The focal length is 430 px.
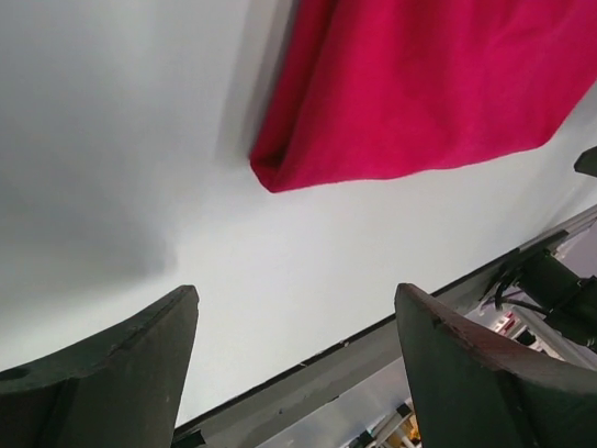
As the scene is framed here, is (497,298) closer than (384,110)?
No

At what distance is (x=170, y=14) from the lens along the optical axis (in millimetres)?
99

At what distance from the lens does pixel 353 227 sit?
224 millimetres

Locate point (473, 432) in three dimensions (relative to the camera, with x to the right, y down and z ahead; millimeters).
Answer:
(35, 42, 83)

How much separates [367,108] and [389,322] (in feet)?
0.96

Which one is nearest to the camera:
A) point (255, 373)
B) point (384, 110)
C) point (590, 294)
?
point (384, 110)

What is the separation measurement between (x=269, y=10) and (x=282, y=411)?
0.33 metres

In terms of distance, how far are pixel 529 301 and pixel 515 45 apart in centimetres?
55.5

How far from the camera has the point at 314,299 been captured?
0.26 meters

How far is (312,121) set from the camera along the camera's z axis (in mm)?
128

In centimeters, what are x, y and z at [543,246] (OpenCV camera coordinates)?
(34.2, 3.1, 59.1)

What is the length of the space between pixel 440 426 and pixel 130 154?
0.11m

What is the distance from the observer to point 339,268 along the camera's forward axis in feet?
0.81

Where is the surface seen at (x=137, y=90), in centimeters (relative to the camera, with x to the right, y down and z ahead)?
(-3.9, -3.3, 10.6)

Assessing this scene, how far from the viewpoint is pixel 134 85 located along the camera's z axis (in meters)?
0.10

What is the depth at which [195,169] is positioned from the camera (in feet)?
0.44

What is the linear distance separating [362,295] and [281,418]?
157 millimetres

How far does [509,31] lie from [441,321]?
96 millimetres

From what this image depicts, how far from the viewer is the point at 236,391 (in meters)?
0.28

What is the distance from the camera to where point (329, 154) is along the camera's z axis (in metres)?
0.14

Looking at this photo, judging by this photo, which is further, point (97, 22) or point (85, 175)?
point (85, 175)

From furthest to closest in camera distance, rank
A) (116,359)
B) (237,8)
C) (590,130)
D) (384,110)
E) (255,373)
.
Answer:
1. (590,130)
2. (255,373)
3. (384,110)
4. (237,8)
5. (116,359)

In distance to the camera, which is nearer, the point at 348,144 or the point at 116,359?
the point at 116,359
